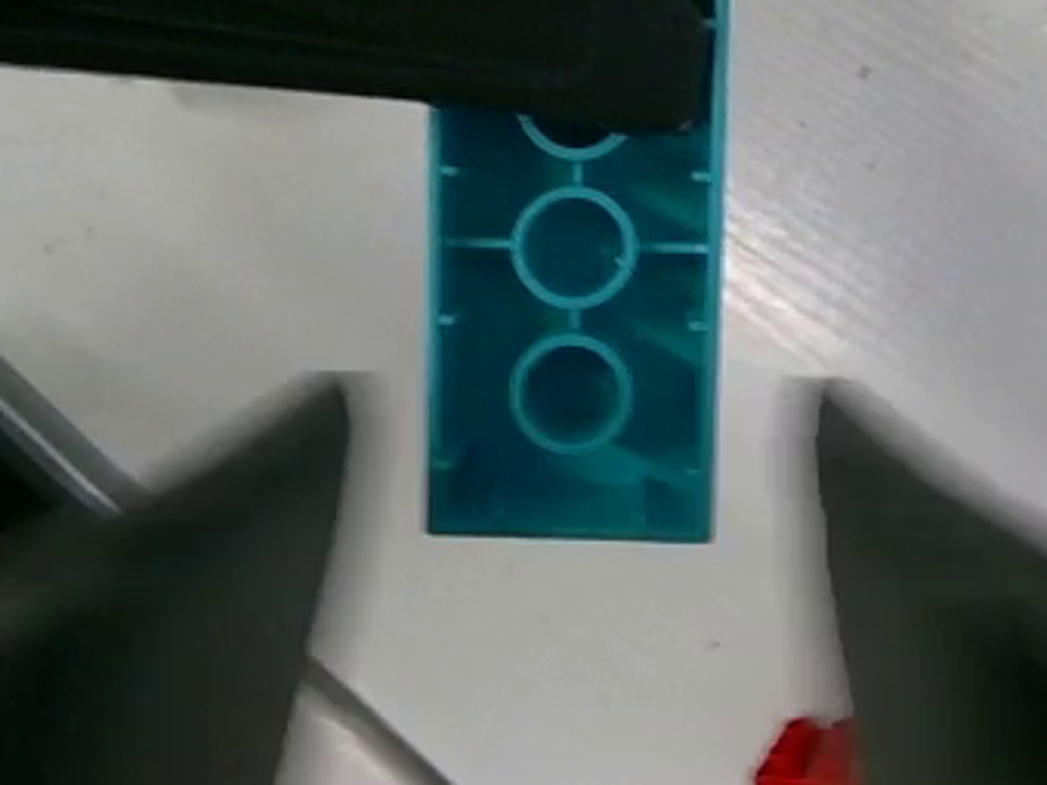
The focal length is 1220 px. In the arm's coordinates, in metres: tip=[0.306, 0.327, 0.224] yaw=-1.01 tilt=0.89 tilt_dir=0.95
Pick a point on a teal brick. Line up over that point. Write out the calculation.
Teal brick: at (572, 292)
Spot straight below the gripper: (576, 404)
Gap right in the image ≈ 0.006 m
Gap up in the image ≈ 0.015 m
Image right, in the arm's axes = (cos(yaw), sin(yaw)) = (cos(-1.01), sin(-1.01)) = (0.532, -0.847)
Image up, in the arm's axes = (-sin(yaw), cos(yaw)) = (0.847, 0.532)
Move = gap right × image right + gap up × image up = 0.006 × (0.532, -0.847) + 0.015 × (0.847, 0.532) = (0.016, 0.003) m
Target = tip + move = (0.306, 0.327) + (0.016, 0.003) = (0.322, 0.330) m
Distance to move = √(0.016² + 0.003²) = 0.016 m
Already lined up (within 0.02 m)? 0.016 < 0.02, so yes
